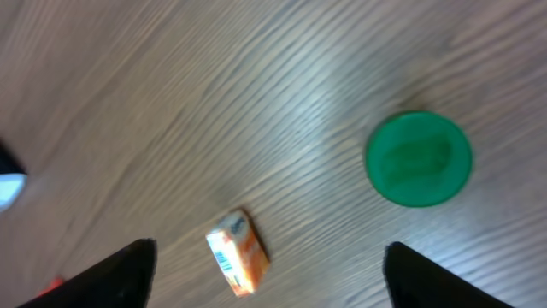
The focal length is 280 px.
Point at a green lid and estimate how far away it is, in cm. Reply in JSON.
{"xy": [419, 156], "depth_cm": 18.2}
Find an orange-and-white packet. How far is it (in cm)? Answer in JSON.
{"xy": [234, 243], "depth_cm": 28.0}
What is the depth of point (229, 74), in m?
0.296
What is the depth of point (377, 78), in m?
0.254
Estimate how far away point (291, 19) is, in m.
0.267
